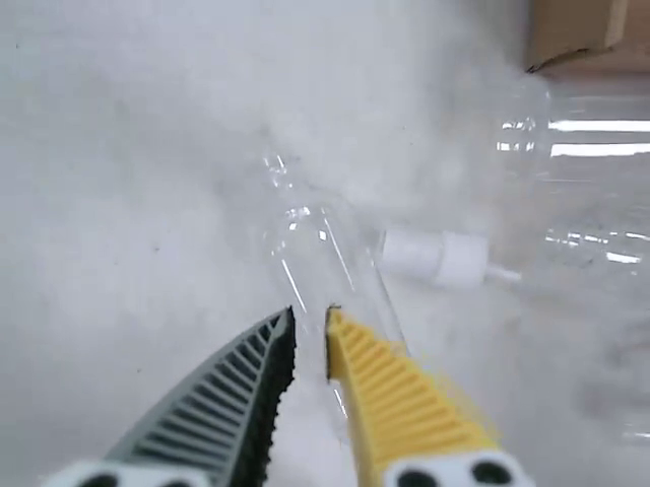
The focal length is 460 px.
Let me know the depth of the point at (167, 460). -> Roughly 7.9 centimeters.
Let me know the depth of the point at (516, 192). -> Roughly 18.2 centimeters.
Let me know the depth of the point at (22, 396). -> Roughly 20.5 centimeters.
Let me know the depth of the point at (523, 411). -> Roughly 20.6 centimeters.
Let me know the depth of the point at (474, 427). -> Roughly 8.9 centimeters.
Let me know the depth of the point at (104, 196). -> Roughly 18.3 centimeters.
